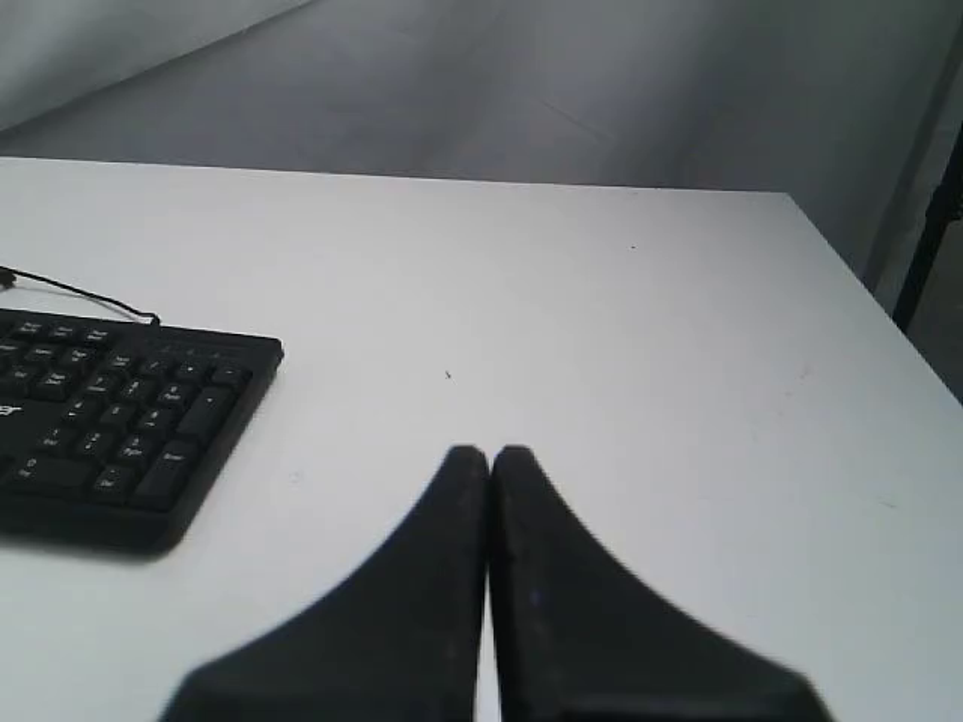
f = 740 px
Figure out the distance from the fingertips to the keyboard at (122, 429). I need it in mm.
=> 278 millimeters
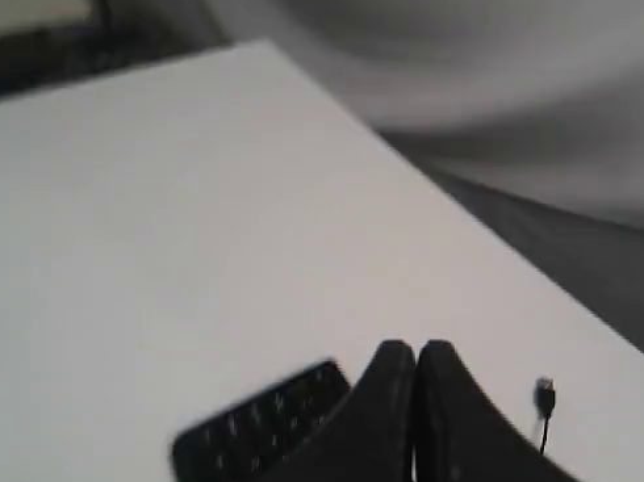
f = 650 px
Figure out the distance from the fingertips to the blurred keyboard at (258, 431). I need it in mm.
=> 414 millimeters
